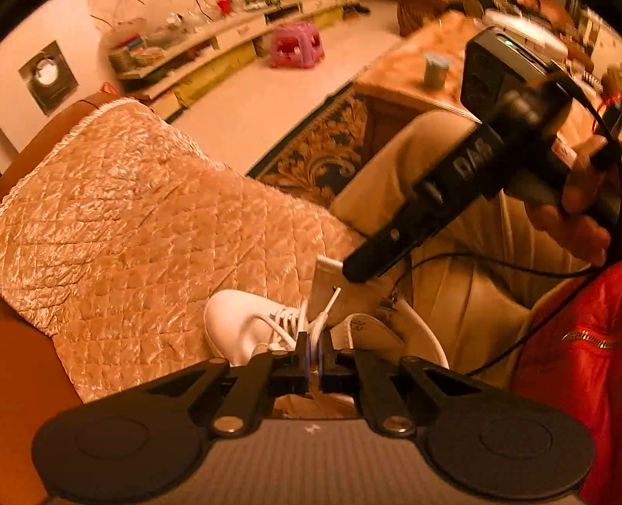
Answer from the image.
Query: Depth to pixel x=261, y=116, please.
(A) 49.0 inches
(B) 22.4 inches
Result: (A)
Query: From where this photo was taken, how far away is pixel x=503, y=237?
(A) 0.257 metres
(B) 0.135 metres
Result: (A)
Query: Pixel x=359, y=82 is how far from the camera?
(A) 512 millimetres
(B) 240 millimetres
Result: (A)
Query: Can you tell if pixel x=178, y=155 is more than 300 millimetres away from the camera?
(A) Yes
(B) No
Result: (A)
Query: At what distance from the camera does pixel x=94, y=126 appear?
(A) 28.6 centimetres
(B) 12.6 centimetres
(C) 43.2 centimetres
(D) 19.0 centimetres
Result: (C)
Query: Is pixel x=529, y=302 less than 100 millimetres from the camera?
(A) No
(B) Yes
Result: (A)
